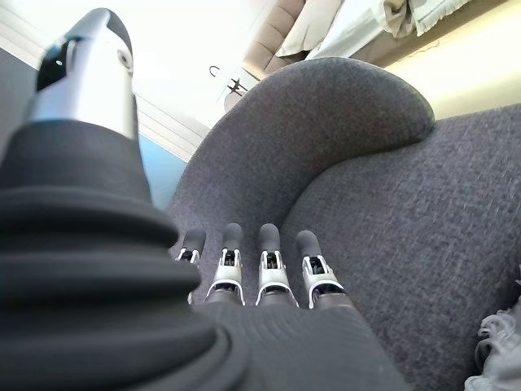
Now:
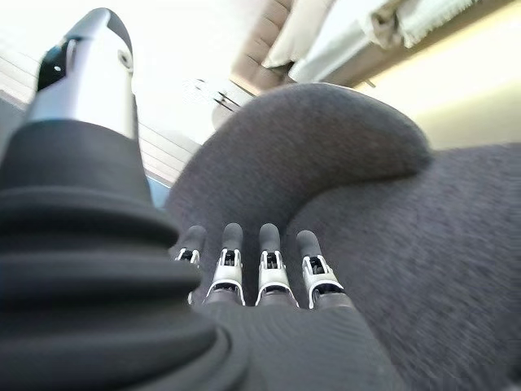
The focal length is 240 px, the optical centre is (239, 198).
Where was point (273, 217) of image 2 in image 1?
[284, 190]
